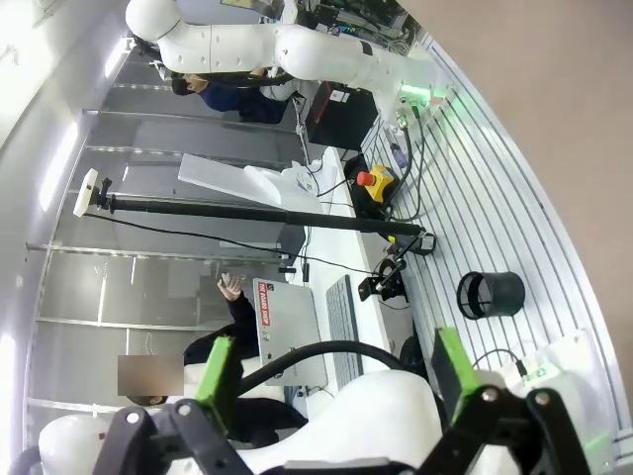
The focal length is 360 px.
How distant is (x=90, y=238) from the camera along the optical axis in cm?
249.4

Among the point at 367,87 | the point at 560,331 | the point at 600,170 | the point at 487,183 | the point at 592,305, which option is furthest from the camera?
the point at 367,87

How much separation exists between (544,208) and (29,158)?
10.084 feet

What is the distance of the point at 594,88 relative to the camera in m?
0.293

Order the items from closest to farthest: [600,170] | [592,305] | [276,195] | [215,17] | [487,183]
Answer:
[600,170]
[592,305]
[487,183]
[276,195]
[215,17]

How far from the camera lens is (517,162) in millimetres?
570

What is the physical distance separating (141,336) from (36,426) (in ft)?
3.526

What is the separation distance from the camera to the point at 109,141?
312.4cm

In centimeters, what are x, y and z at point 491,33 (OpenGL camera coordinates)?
(27.3, 33.3, -44.2)

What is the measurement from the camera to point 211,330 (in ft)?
8.469

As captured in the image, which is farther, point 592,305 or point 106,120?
point 106,120

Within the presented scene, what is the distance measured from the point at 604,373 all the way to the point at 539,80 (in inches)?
16.49

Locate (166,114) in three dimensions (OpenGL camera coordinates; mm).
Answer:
(-1719, 1496, -3630)

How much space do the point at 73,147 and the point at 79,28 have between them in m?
1.203

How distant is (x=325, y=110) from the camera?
2128 millimetres

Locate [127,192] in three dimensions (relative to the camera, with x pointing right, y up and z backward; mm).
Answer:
(-1753, 488, -2940)

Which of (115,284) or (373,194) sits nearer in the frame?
(373,194)

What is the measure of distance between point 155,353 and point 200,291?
25.00 inches

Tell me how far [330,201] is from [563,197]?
29.73 inches

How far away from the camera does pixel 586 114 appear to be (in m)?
0.311

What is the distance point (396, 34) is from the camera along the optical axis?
2.089m

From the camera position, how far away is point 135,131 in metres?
3.352

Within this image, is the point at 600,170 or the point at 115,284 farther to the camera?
the point at 115,284
